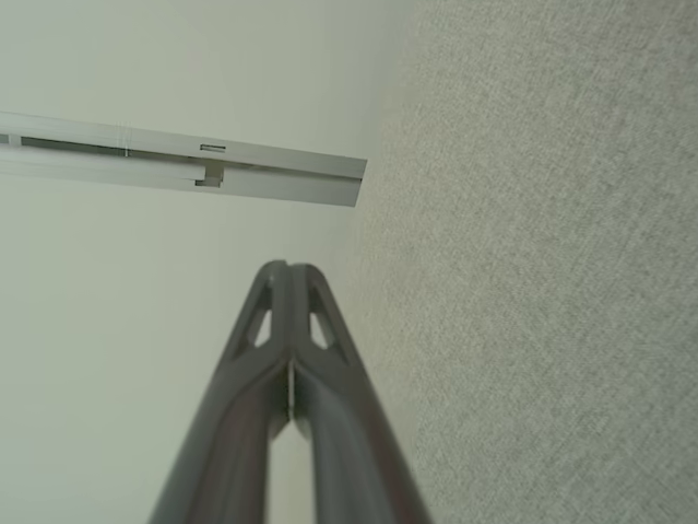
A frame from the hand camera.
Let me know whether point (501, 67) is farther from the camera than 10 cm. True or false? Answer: true
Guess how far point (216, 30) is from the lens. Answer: 54.3 cm
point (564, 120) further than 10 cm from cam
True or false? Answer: true
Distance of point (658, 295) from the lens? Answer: 16.6 cm
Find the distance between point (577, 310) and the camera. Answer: 19.4 cm
